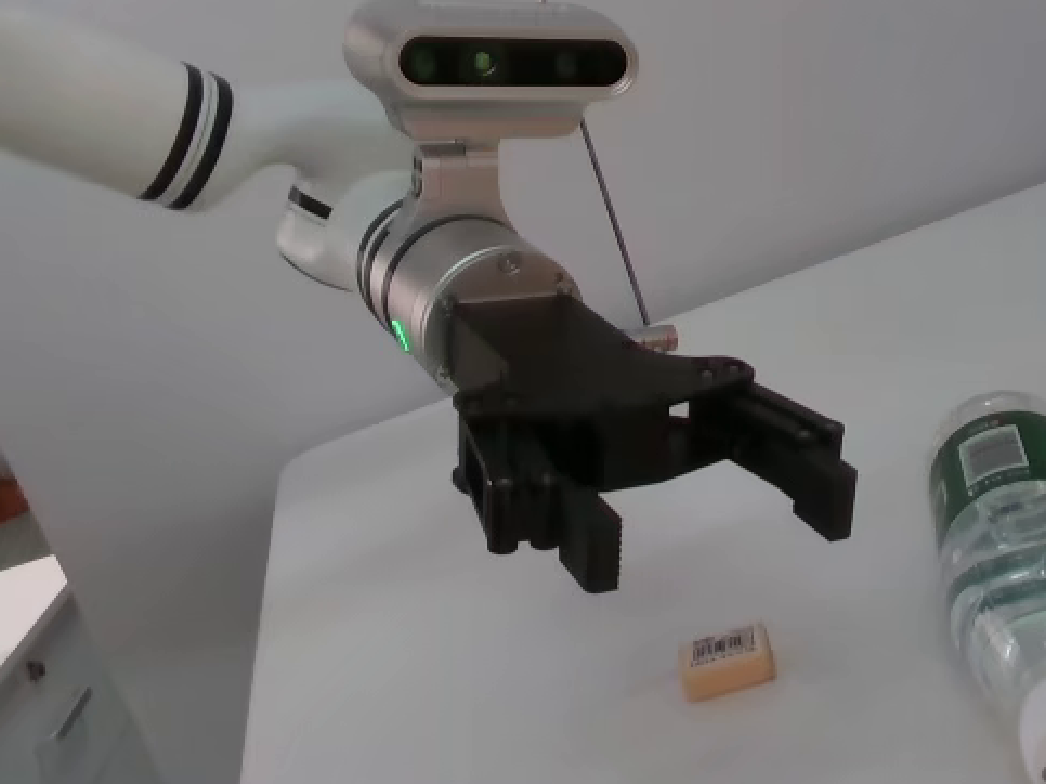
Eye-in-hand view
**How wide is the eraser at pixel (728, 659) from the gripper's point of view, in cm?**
Something like 2 cm.

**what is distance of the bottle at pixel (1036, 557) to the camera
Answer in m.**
It's roughly 0.38 m from the lens.

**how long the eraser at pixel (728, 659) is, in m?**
My estimate is 0.03 m.

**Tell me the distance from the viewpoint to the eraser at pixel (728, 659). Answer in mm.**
It's 452 mm away.

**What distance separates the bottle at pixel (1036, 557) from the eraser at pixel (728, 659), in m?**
Looks like 0.12 m.

